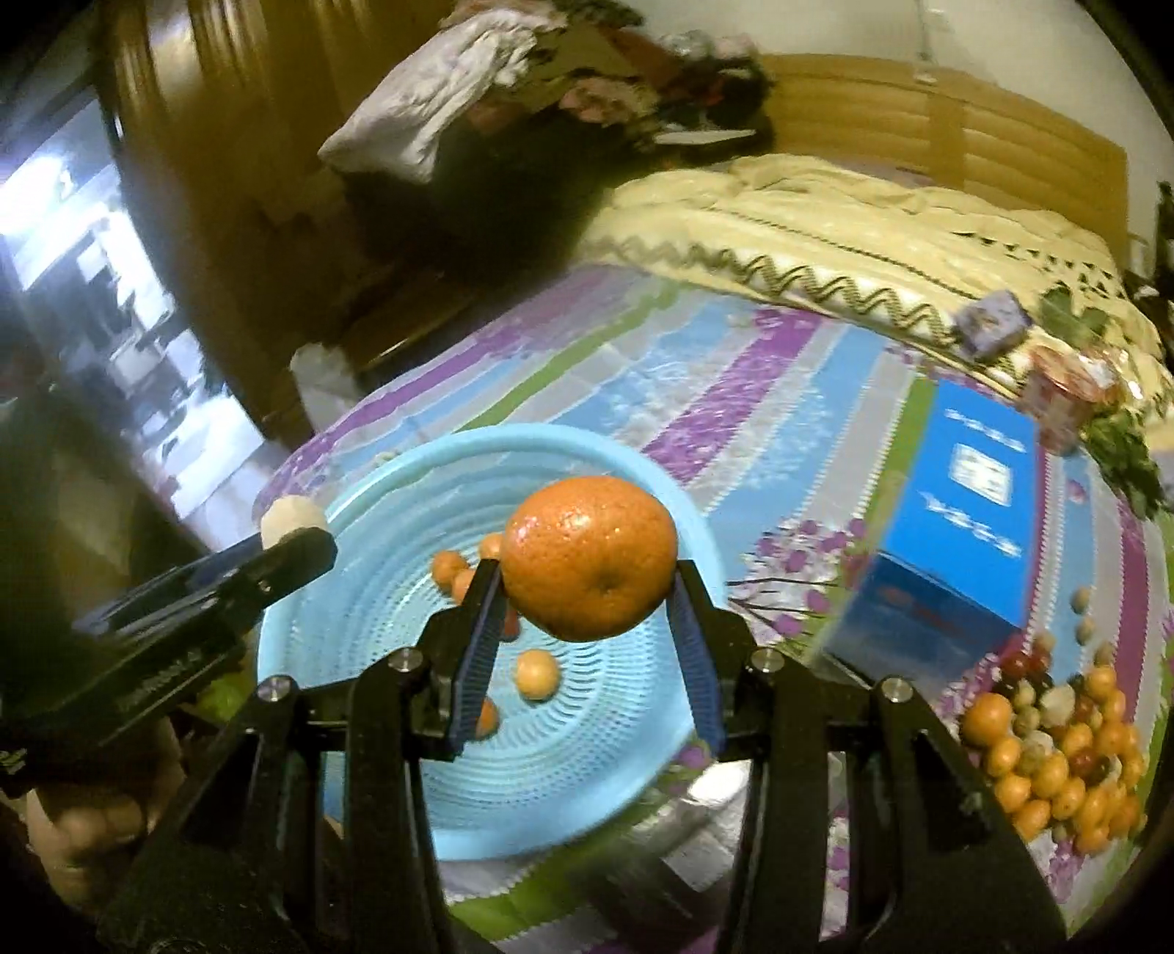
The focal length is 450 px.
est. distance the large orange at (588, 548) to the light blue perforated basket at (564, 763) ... 263 millimeters
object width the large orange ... 44 millimeters
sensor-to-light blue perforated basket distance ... 278 millimeters
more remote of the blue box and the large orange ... The blue box
